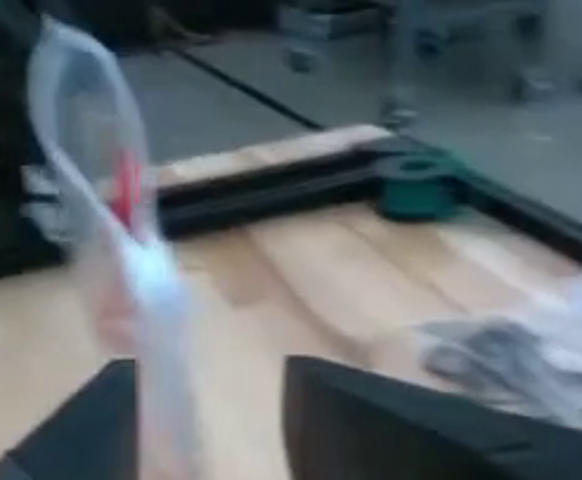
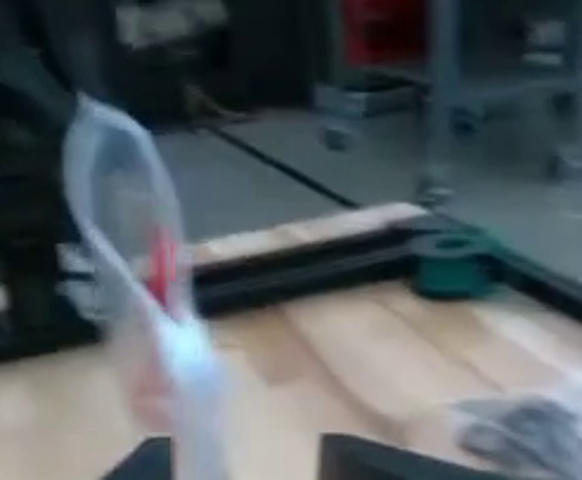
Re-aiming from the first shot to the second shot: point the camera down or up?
up
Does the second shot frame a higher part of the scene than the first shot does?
yes
